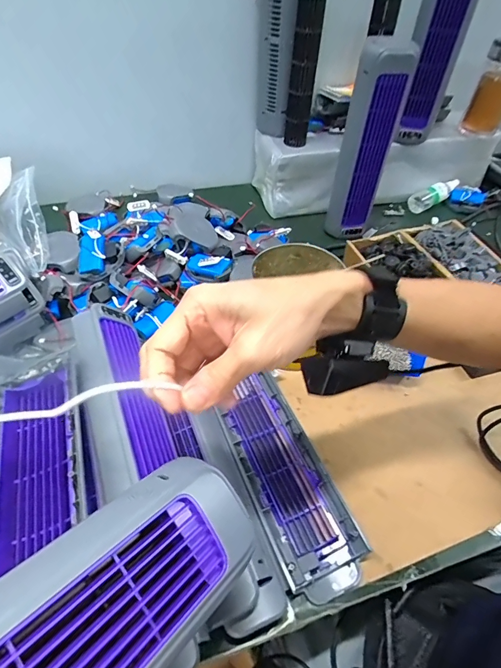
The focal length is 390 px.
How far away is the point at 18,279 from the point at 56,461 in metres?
0.265

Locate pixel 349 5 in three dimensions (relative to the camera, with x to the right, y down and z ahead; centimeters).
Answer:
(21.1, -69.9, 82.9)

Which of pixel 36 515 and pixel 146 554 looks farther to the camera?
pixel 36 515

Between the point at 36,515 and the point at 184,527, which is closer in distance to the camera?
the point at 184,527

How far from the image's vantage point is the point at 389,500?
41.7cm

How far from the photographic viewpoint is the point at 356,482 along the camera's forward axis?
43.4cm

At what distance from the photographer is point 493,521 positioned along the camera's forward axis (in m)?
0.415

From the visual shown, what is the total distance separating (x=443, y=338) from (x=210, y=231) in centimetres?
45.3

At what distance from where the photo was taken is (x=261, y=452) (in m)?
0.450

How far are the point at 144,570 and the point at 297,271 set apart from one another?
427 mm

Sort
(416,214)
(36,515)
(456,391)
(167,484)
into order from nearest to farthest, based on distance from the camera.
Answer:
(167,484), (36,515), (456,391), (416,214)

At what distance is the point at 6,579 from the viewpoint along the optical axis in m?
0.176

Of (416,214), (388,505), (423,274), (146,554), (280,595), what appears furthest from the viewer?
(416,214)

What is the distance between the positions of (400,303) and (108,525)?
0.228m

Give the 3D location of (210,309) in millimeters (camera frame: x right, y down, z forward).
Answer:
(-24, -14, 234)

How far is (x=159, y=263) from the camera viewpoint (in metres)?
0.630

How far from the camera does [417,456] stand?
1.489ft

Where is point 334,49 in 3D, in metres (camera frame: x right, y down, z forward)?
(0.172, -0.581, 0.796)

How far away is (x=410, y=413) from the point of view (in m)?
0.490

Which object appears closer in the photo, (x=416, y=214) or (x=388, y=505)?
(x=388, y=505)

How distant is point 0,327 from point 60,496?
284 millimetres

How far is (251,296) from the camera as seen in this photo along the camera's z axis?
0.234 meters

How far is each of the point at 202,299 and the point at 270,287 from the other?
0.042 metres
